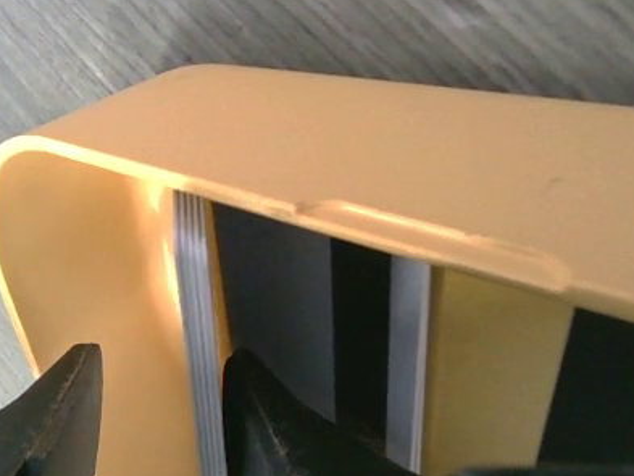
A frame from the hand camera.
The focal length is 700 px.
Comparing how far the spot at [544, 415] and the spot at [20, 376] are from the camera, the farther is the spot at [20, 376].
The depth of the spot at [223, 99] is 101 millimetres.
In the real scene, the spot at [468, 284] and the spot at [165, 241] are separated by 70 millimetres, point to point.
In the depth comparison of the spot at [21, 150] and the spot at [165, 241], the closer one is the spot at [21, 150].
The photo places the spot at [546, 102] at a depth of 93 millimetres.
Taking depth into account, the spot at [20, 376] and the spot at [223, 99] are 239 millimetres apart.
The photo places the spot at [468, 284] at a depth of 97 millimetres.
